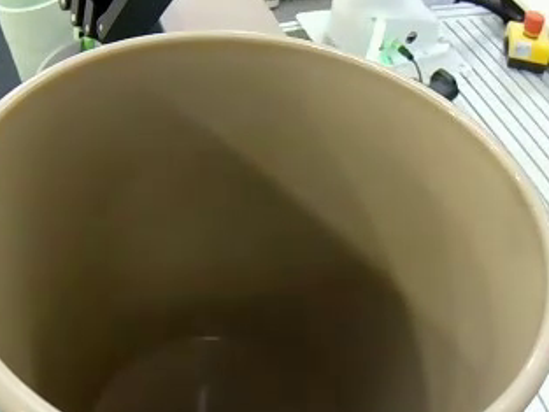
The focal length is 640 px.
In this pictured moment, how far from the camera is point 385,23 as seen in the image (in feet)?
3.24

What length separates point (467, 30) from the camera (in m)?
1.16

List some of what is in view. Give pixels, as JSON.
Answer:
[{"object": "cup", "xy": [246, 318]}]

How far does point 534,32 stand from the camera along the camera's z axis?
3.445 ft

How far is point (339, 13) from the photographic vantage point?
3.338 ft

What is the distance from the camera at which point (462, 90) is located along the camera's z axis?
1.03 meters

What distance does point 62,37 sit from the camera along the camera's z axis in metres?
0.63

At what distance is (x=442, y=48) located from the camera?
1.06 meters
